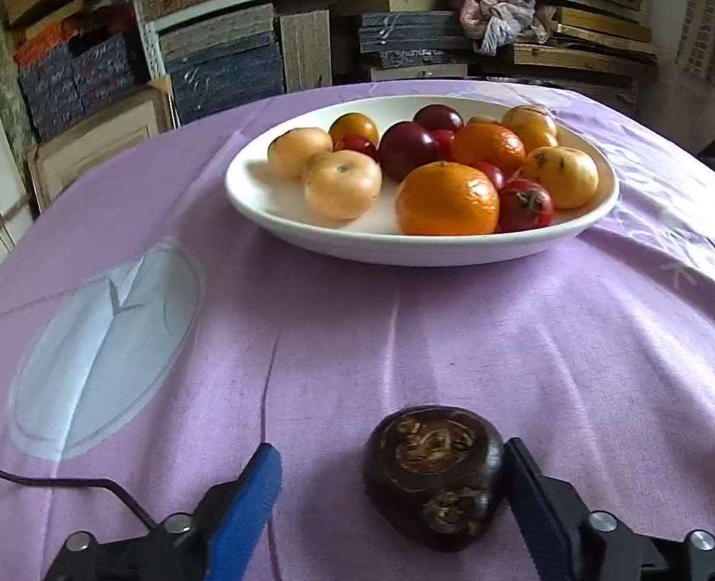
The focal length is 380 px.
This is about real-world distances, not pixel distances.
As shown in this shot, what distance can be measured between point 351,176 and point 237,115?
438 millimetres

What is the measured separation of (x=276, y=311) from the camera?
18.0 cm

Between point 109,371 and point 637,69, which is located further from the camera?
point 637,69

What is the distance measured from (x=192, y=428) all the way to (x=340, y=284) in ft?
0.322

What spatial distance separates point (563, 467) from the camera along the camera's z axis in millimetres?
106

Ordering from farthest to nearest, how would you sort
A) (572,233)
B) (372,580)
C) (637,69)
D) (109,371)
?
1. (637,69)
2. (109,371)
3. (572,233)
4. (372,580)

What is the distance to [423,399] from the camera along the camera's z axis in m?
0.135

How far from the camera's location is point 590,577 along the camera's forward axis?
1.81 inches

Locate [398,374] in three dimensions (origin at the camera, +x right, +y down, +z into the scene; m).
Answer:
(0.016, 0.033, 0.145)

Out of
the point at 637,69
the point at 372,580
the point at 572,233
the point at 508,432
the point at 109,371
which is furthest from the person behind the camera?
the point at 637,69

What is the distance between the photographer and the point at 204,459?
125 millimetres

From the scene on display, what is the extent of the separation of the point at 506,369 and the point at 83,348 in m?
0.232

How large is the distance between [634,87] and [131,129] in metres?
1.972

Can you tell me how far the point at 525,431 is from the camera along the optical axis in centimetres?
11.8

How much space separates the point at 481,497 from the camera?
85 mm

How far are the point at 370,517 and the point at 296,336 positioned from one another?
0.086m

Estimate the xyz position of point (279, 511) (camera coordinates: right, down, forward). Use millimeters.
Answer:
(-28, 72, 108)

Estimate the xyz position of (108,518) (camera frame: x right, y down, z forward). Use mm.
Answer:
(-105, 85, 107)

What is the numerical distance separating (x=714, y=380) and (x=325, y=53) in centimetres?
139.5

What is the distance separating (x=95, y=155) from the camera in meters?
1.052

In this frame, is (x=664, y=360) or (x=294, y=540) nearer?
(x=294, y=540)

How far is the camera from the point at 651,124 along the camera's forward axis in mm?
1197

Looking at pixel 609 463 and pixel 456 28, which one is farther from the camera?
pixel 456 28
